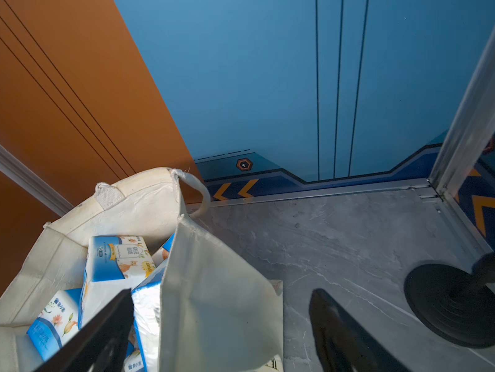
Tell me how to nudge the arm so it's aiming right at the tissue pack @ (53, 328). It needs 9.0 inches left and 8.0 inches down.
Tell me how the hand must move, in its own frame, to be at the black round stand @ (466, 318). I'd say 14.4 inches right, 8.7 inches down and 5.3 inches forward.
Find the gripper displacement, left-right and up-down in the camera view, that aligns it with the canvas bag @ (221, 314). 0.1 inches left and 6.7 inches down, then it's aligned.
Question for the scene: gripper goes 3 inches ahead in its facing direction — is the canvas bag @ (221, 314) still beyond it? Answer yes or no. yes
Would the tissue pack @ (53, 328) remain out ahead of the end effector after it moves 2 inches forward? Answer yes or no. yes
